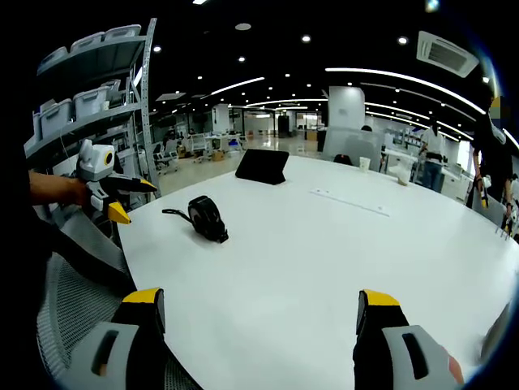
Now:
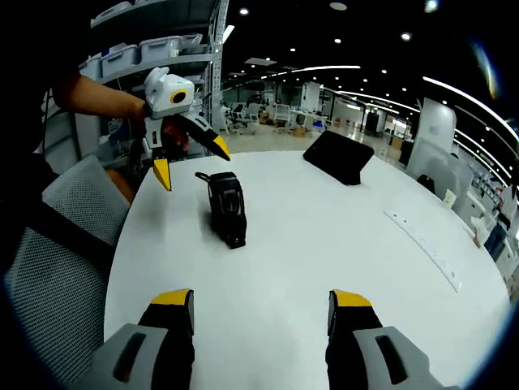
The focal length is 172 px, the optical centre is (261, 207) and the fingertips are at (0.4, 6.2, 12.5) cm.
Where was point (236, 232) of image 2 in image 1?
[220, 231]
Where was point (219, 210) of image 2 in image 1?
[205, 220]
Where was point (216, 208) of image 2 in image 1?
[200, 221]
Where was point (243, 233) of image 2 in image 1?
[225, 231]
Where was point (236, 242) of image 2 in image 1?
[223, 237]
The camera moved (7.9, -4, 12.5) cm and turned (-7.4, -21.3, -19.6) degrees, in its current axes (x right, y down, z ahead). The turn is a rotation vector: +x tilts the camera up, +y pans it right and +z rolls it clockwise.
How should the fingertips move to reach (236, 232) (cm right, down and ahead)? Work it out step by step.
Same point in image 1: (220, 231)
Lens distortion: small
Corrected for the turn = (220, 231) rotated by (7.4, 21.3, 19.6) degrees = (282, 205)
Shift in x = 282 - 236 = 46 px
Pixels from centre = 282 - 261 = 21 px
Depth = (focal length * move right - pixels from centre * move ahead) / shift = (172 * 7.9 - 21 * 12.5) / 46 = (1358.8 - 262.5) / 46 = 1096.3 / 46 = 23.8 cm
Right of the camera ≈ -3.6 cm
Down from the camera ≈ 3.6 cm
Offset = (right, down, depth) - fingertips = (-3.6, 3.6, 23.8) - (0.4, 6.2, 12.5) = (-4.0, -2.6, 11.3) cm
Between the fingers? no
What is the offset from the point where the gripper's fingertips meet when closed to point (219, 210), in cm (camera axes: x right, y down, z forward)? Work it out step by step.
Same point in image 1: (205, 220)
Lens distortion: small
Corrected for the turn = (205, 220) rotated by (7.4, 21.3, 19.6) degrees = (272, 190)
Shift in x = 272 - 219 = 53 px
Pixels from centre = 272 - 261 = 11 px
Depth = (focal length * move right - pixels from centre * move ahead) / shift = (172 * 7.9 - 11 * 12.5) / 53 = (1358.8 - 137.5) / 53 = 1221.3 / 53 = 23.0 cm
Right of the camera ≈ -5.8 cm
Down from the camera ≈ 0.4 cm
Offset = (right, down, depth) - fingertips = (-5.8, 0.4, 23.0) - (0.4, 6.2, 12.5) = (-6.2, -5.8, 10.5) cm
Between the fingers? no
